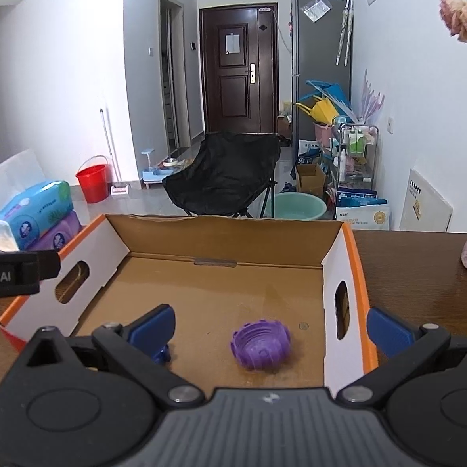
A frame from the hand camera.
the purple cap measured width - 0.054 meters
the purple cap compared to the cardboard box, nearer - the purple cap
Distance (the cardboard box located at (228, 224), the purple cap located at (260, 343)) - 0.156 meters
